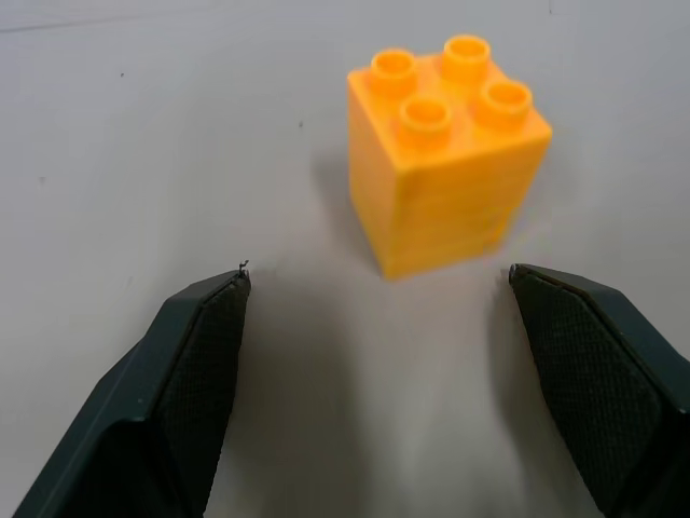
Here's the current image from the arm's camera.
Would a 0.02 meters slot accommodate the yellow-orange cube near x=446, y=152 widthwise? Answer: No.
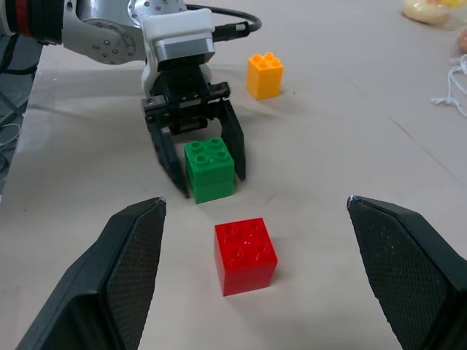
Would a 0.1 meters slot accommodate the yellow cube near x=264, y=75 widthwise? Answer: Yes.
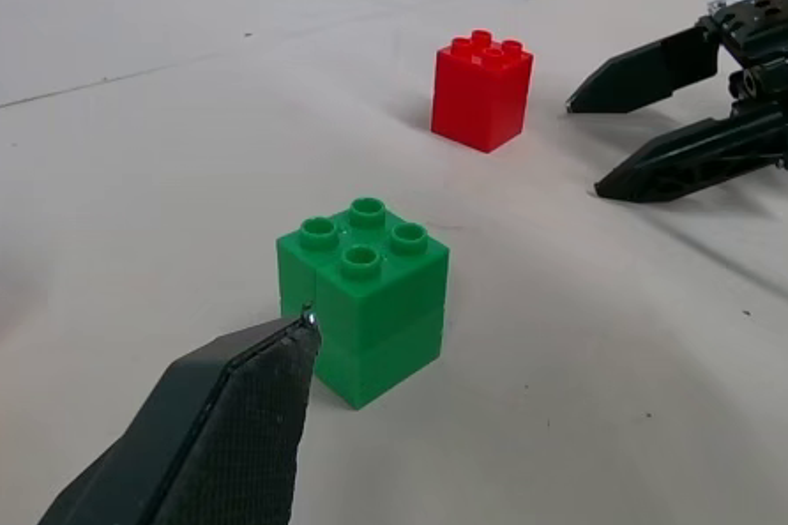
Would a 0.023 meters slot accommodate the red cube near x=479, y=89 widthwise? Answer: No.
